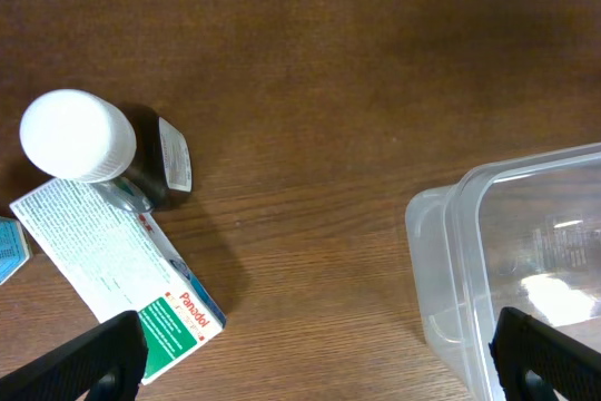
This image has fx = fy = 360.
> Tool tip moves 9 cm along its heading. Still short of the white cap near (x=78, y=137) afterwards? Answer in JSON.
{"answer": false}
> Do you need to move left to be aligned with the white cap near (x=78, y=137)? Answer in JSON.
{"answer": true}
